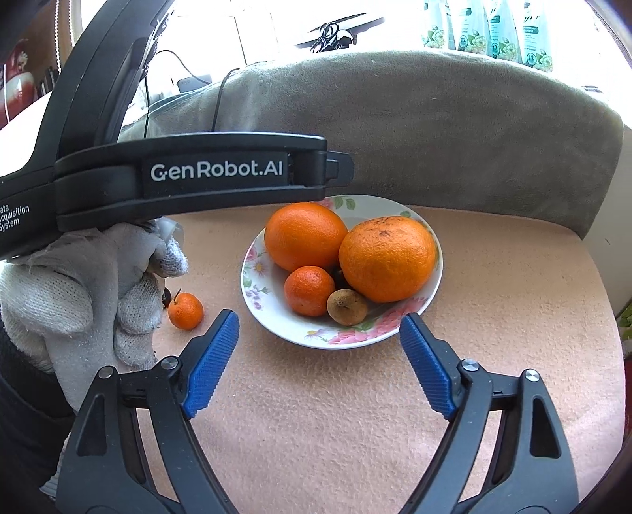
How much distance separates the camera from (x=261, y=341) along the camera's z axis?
7.63 inches

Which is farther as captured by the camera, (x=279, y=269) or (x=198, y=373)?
(x=279, y=269)

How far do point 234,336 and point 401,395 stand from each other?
0.12 meters

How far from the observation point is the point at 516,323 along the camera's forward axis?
0.15 meters

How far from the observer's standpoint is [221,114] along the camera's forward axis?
9.62 inches

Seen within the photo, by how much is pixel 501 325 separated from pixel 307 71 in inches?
11.27

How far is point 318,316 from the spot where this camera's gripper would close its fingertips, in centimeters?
6.3

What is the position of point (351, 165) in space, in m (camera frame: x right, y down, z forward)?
(0.019, -0.046, 0.127)

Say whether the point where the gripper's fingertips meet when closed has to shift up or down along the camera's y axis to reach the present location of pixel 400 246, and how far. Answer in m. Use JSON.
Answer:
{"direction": "up", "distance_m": 0.038}

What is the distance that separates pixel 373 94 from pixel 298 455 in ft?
0.96

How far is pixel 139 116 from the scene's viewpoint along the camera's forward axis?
12.66 inches

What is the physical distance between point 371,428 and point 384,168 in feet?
0.77

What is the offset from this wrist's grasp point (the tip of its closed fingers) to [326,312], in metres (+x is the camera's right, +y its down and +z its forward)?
(0.006, 0.014, 0.061)

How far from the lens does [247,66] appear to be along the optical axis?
0.21 metres

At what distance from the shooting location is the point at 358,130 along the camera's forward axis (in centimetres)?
21.4

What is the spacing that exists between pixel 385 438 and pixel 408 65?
0.946 feet

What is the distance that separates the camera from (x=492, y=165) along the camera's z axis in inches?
7.53

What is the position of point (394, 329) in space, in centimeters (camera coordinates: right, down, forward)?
(5.0, 5.2, 14.7)

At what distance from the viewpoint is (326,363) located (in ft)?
0.55

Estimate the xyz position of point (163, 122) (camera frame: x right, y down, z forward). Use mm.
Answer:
(-212, -175, 254)

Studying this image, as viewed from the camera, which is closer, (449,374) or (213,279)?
(449,374)

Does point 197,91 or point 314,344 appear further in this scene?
point 197,91

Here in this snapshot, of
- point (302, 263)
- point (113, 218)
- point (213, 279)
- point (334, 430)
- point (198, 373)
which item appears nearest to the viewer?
point (113, 218)

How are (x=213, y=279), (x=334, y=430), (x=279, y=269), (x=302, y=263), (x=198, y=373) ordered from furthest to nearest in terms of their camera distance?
(x=213, y=279), (x=279, y=269), (x=302, y=263), (x=334, y=430), (x=198, y=373)

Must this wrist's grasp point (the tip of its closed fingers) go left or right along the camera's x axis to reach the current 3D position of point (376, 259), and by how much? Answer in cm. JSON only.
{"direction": "right", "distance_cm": 3.6}

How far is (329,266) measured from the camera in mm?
203

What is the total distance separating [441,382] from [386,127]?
21.4 centimetres
